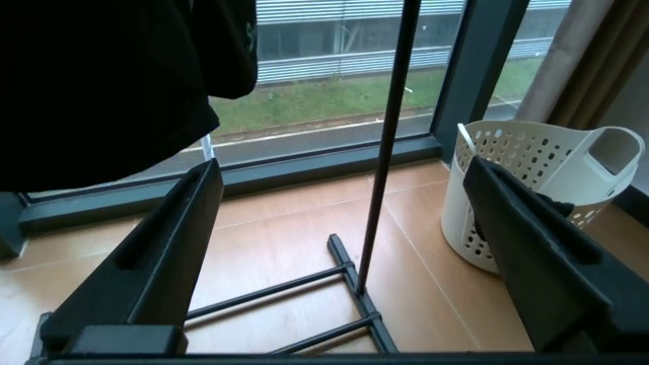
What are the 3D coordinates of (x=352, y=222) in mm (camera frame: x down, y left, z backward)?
(132, -103, -1065)

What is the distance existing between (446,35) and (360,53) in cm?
31.4

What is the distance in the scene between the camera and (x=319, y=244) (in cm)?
99.0

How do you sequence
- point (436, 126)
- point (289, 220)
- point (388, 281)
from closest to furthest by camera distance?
point (388, 281) < point (289, 220) < point (436, 126)

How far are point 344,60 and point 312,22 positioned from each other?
0.16 m

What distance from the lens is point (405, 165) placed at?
129.7cm

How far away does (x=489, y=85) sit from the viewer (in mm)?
1083

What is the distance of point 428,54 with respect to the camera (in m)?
1.12

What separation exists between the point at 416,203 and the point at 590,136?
0.51m

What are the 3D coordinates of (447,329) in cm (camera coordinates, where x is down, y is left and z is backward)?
(36.4, -31.5, -81.1)

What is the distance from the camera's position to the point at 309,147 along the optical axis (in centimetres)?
121.7

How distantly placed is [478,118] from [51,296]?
1.38 metres

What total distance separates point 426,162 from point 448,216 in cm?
38.4

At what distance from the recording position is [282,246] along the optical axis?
97.7cm

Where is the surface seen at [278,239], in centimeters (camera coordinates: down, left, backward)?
(17.5, 12.5, -99.6)

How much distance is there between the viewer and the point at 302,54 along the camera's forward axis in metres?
0.98

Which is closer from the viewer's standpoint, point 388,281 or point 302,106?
point 388,281

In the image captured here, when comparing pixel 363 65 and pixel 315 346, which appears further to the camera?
pixel 363 65

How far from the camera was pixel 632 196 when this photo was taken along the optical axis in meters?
1.12

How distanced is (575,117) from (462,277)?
2.214 ft

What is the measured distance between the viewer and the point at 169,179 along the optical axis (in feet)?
3.62

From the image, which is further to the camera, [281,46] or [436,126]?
[436,126]

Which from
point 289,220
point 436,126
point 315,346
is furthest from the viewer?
point 436,126
